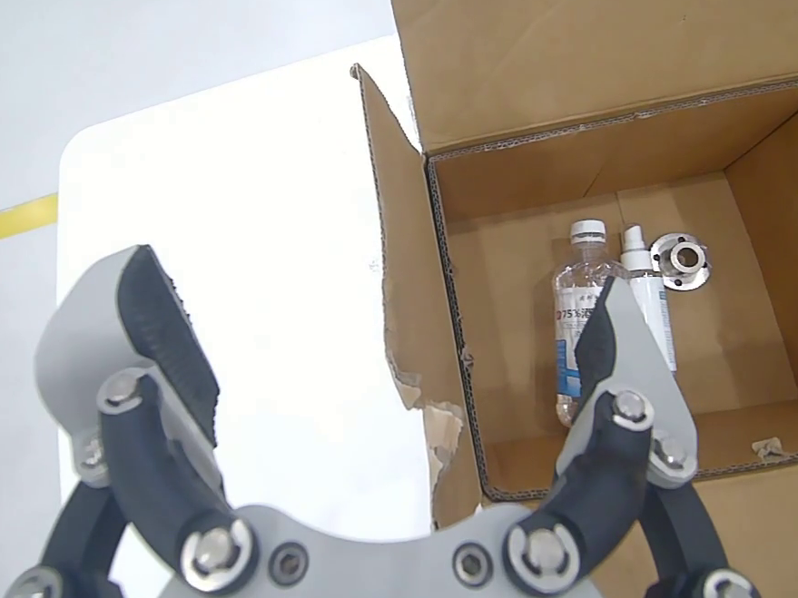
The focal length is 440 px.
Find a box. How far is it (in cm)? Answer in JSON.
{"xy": [653, 63], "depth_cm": 27.7}
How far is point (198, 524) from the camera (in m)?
0.062
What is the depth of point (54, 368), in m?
0.084
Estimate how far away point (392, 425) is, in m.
0.431
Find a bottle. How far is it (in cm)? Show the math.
Pixel: (649, 289)
Endpoints: (626, 229), (676, 360)
Apparent size = √((676 − 626)² + (360 − 229)²) = 140 px
Actual size ≈ 12.6 cm
Distance = focal length × actual size ÷ apparent size = 440 × 12.6 ÷ 140 = 39.6 cm
